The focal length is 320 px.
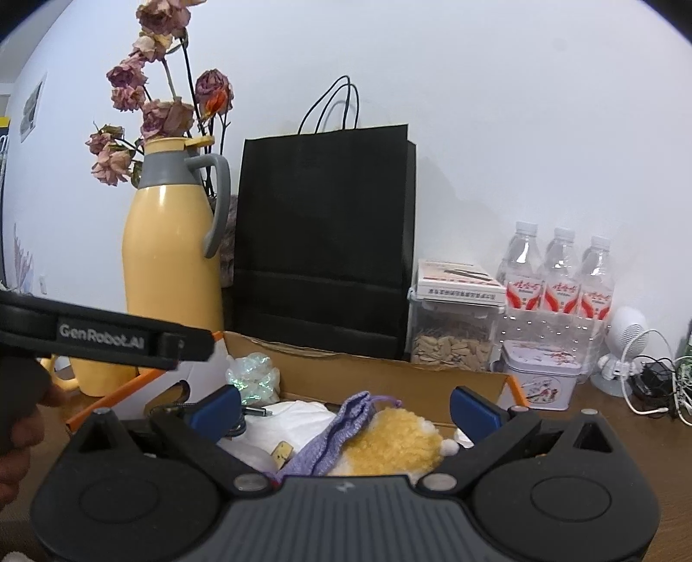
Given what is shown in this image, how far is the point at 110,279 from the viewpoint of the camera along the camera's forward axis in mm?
761

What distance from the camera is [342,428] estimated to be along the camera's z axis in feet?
0.61

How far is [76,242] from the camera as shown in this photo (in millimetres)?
801

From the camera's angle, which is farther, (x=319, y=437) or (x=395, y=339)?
(x=395, y=339)

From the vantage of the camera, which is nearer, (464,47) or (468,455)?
(468,455)

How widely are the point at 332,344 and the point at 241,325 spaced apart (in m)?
0.15

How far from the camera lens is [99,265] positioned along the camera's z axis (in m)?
0.77

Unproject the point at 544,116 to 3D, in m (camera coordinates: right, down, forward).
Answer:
(0.302, -0.299, 0.354)

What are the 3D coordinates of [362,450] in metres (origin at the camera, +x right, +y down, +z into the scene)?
(0.010, 0.088, 0.191)

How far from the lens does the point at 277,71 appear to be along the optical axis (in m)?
0.46

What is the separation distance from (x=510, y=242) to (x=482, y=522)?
467 mm

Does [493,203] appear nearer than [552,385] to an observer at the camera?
No

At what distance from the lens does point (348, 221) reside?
1.280 ft

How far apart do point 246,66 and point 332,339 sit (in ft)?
1.80

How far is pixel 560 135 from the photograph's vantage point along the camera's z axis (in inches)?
13.94

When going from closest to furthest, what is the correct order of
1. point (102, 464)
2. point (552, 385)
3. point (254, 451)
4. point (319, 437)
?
point (102, 464), point (319, 437), point (254, 451), point (552, 385)

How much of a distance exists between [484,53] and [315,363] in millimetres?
528

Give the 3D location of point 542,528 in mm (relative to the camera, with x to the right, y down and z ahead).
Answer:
(33, 37, 38)

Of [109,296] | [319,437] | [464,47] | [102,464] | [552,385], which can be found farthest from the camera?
[109,296]

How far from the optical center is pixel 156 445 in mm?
74

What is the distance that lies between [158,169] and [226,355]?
0.25 meters

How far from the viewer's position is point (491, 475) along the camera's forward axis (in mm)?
56

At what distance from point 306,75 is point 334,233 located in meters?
0.32
